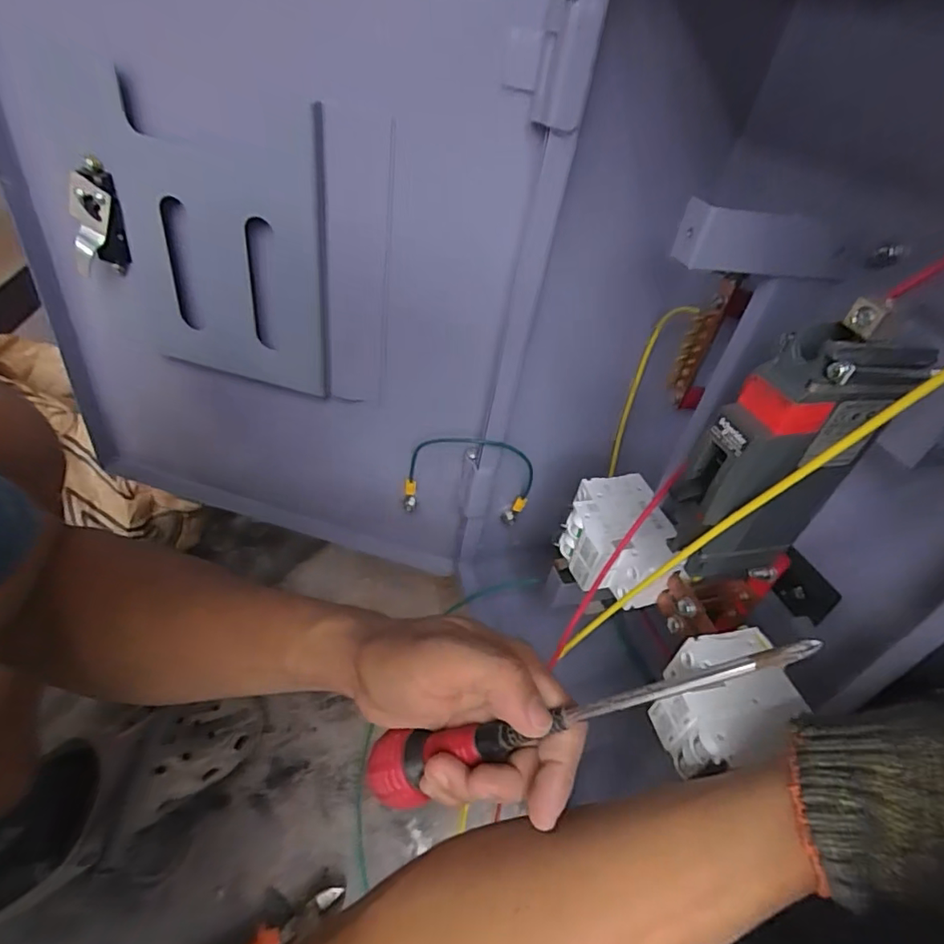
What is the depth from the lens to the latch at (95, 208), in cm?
39.8
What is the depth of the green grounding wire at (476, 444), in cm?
45.6
